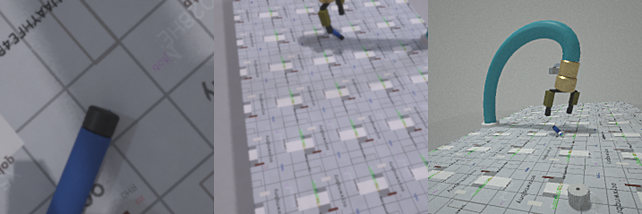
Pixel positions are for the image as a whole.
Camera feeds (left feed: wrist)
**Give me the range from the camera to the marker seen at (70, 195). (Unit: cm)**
about 20.5 centimetres

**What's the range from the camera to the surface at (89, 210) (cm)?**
about 22.2 centimetres

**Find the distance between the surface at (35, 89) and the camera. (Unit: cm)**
about 22.3 centimetres

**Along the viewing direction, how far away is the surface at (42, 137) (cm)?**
about 22.3 centimetres

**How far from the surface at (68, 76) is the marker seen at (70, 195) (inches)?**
about 2.4 inches

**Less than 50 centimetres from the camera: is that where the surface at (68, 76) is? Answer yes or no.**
yes

